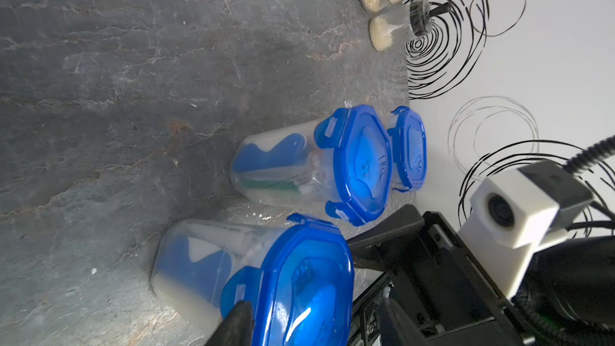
Centering the tool tip on the lids at (363, 163) calls for a sideways translation of 37 mm to the right.
The camera's distance to the lids at (363, 163) comes out to 196 mm.
